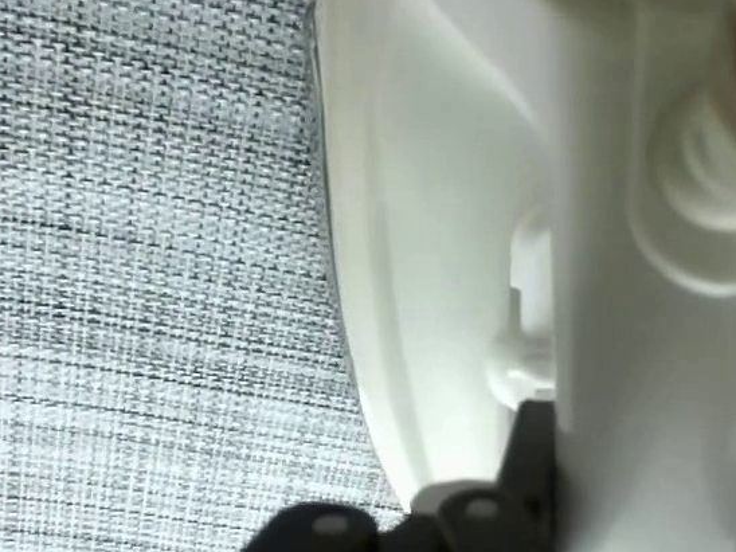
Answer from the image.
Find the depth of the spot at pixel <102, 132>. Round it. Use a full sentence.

The range from the camera to the spot at pixel <102, 132> is 23 cm.

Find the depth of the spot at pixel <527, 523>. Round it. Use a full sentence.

The range from the camera to the spot at pixel <527, 523> is 12 cm.

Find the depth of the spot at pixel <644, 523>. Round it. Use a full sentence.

The range from the camera to the spot at pixel <644, 523> is 14 cm.

